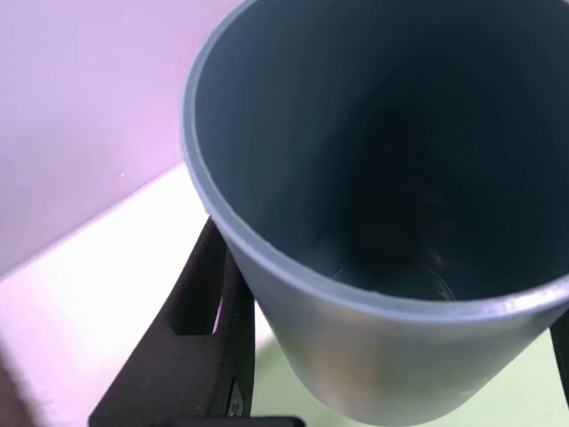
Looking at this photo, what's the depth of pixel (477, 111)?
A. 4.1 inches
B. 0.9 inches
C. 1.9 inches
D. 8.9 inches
A
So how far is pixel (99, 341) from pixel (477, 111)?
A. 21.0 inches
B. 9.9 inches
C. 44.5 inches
B
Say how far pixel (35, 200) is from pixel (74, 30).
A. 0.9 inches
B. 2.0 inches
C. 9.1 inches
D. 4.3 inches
D
